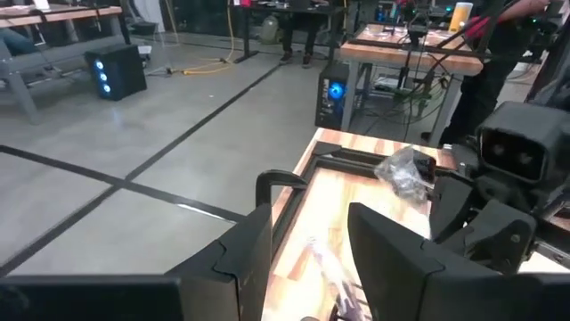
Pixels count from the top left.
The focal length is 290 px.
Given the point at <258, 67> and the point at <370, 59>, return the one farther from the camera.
The point at <258, 67> is more distant.
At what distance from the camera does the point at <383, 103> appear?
8.9 feet.
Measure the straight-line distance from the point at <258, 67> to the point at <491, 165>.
It comes to 13.7 feet.
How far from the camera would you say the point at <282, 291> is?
About 1.3 feet.
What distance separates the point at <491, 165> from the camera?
About 0.7 feet from the camera.
